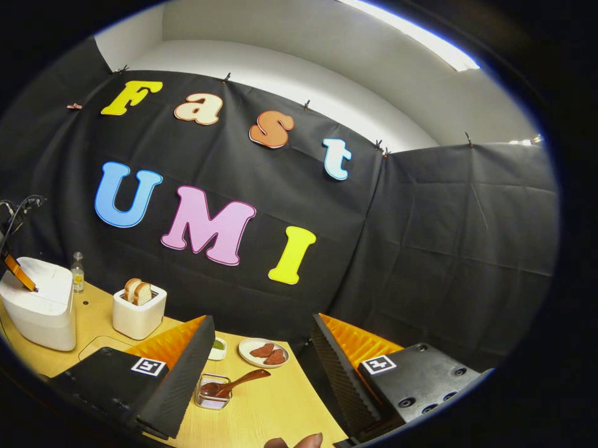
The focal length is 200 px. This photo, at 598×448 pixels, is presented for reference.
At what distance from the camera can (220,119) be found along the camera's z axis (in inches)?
32.15

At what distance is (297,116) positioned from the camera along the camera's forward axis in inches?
39.57

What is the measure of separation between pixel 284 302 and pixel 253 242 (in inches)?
14.92

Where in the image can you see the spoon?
(237, 383)

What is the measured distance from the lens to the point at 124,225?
2.068 feet

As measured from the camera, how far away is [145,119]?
64.3 centimetres

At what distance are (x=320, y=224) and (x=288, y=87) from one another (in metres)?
1.03

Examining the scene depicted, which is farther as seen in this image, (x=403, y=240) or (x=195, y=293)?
(x=403, y=240)

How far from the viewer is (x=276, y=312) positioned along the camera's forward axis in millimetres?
913

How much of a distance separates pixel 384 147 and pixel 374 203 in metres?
0.56

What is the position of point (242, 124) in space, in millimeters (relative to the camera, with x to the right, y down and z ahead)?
(-266, -578, 878)

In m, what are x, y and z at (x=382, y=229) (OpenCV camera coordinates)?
(0.484, 0.036, 1.093)

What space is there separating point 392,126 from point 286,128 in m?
1.08

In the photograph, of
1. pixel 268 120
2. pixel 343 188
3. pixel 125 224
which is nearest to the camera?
pixel 125 224

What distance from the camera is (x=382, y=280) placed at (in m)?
0.95

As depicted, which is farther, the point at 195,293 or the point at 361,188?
the point at 361,188

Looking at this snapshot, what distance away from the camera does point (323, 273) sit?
1029 mm

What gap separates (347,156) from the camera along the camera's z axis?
3.704ft
